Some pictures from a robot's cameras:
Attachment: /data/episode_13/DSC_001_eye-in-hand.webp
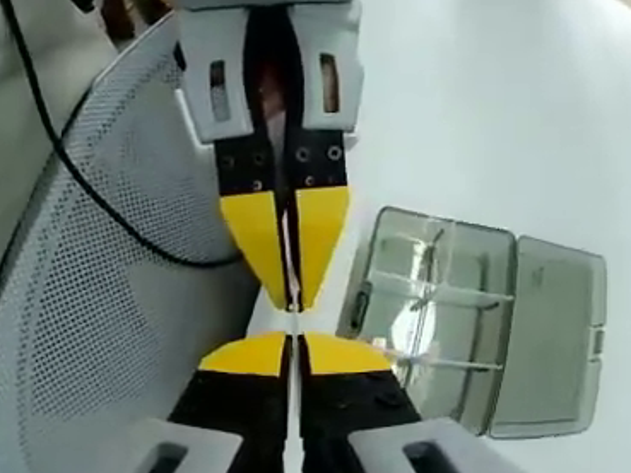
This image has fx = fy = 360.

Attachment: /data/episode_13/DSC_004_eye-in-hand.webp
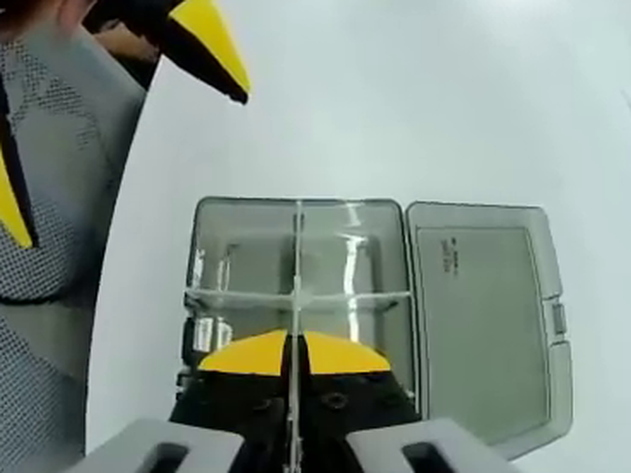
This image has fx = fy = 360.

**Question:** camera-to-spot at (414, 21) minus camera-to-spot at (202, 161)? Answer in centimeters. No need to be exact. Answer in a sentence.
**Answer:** The front-to-back separation from the spot at (202, 161) back to the spot at (414, 21) is 8 centimeters.

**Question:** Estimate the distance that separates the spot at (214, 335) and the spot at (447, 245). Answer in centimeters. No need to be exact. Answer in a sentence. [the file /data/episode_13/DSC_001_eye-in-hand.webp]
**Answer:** The actual distance between the spot at (214, 335) and the spot at (447, 245) is close to 22 centimeters.

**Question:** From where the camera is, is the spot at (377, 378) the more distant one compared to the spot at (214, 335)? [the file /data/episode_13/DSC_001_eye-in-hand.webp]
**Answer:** no

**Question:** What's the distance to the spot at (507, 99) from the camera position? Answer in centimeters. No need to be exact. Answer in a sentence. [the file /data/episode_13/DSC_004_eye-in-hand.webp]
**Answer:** The spot at (507, 99) sits 30 centimeters from the camera.

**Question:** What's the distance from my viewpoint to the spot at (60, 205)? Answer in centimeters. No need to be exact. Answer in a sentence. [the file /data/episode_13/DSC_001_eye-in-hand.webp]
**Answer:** Seen from the camera, the spot at (60, 205) lies at a depth of 19 centimeters.

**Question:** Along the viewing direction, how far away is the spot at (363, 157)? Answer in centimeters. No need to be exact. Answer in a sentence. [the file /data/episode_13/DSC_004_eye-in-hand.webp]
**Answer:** The estimated depth of the spot at (363, 157) from the camera is 27 centimeters.

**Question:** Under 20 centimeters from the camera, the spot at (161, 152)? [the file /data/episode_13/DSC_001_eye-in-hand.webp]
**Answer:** no

